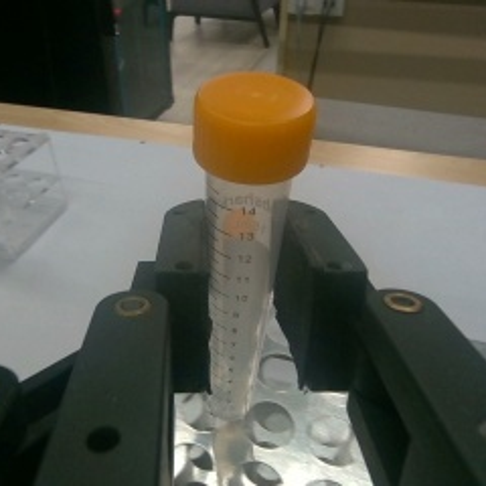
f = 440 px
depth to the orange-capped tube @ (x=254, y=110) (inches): 2.6
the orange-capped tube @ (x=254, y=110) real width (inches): 0.7
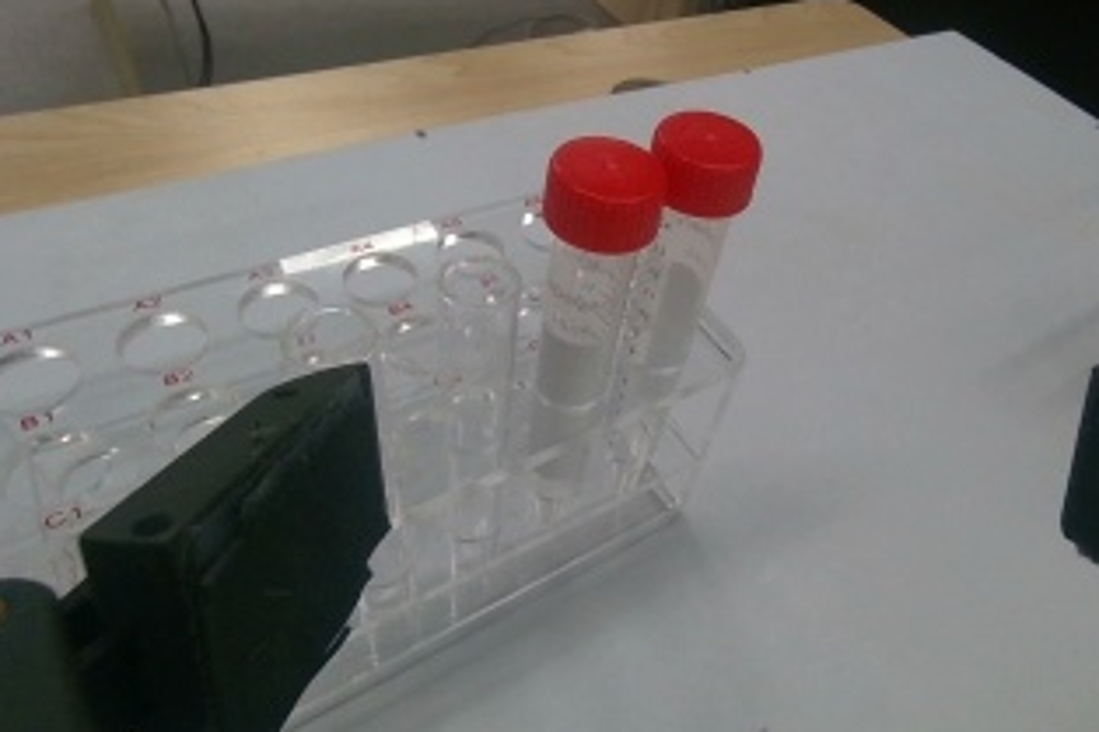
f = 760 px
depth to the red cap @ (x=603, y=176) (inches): 5.1
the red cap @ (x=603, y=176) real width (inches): 0.7
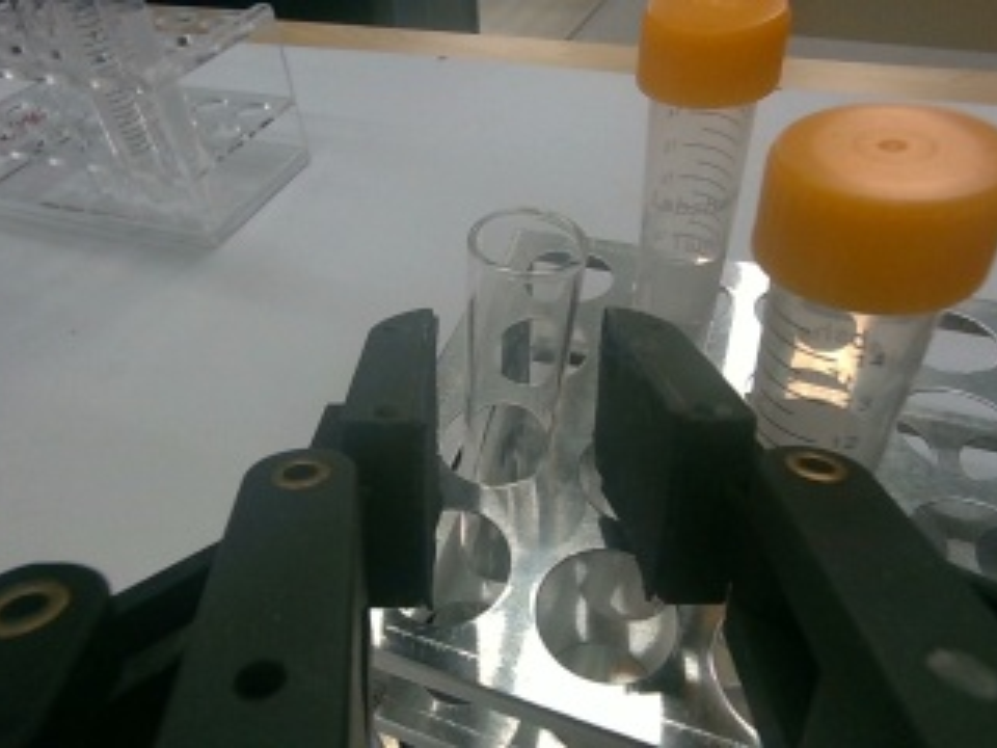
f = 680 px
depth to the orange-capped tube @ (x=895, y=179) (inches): 2.2
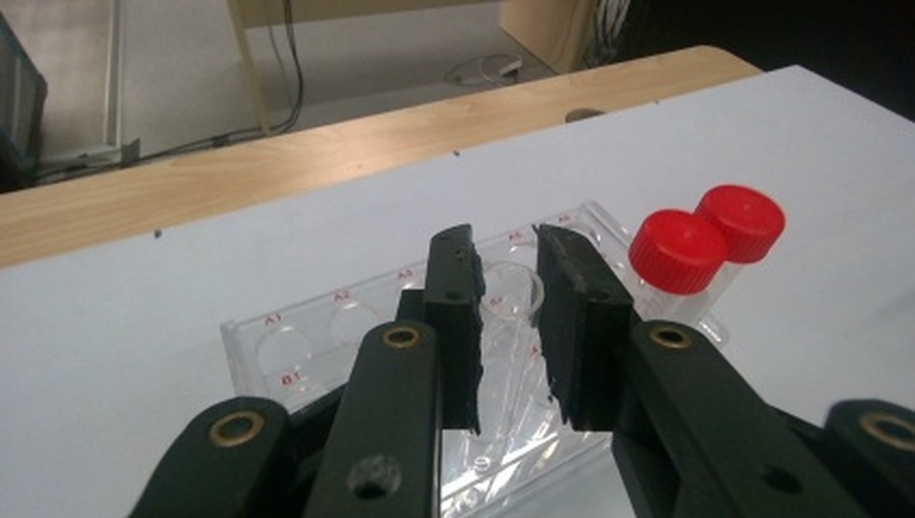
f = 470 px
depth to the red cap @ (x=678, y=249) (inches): 4.4
